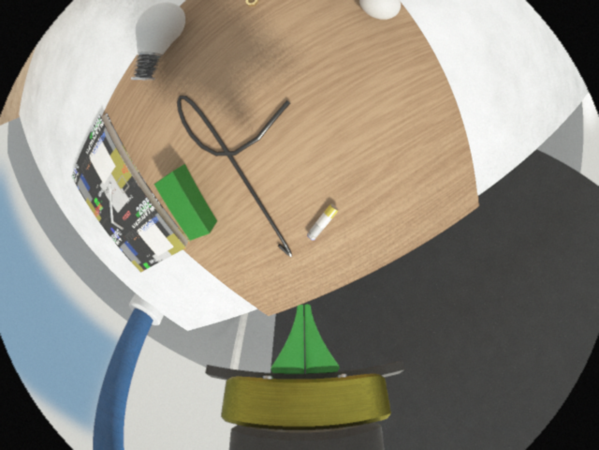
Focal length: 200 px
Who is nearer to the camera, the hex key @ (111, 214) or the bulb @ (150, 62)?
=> the bulb
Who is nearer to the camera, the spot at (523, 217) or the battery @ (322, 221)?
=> the battery @ (322, 221)
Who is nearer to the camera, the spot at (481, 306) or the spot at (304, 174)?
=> the spot at (304, 174)
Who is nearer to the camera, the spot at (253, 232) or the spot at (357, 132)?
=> the spot at (357, 132)
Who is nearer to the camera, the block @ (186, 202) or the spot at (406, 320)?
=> the block @ (186, 202)
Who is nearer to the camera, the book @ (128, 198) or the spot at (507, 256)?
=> the book @ (128, 198)
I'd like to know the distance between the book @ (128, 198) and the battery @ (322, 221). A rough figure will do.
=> 24 centimeters
